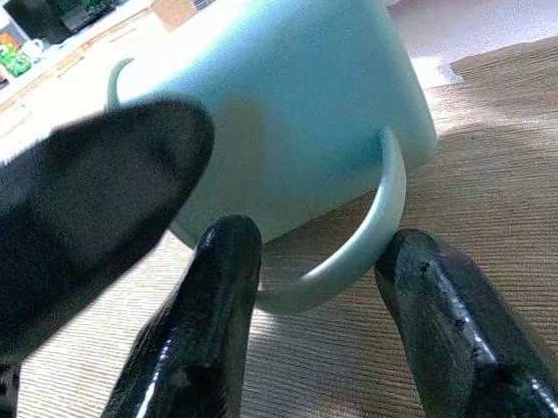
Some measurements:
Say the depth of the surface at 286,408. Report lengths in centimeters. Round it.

10 cm

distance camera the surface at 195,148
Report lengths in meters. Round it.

0.09 m

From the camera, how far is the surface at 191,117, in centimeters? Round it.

9 cm

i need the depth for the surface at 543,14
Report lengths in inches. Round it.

7 in

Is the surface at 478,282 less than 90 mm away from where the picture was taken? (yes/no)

yes

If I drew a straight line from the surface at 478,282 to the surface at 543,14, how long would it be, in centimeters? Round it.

18 cm

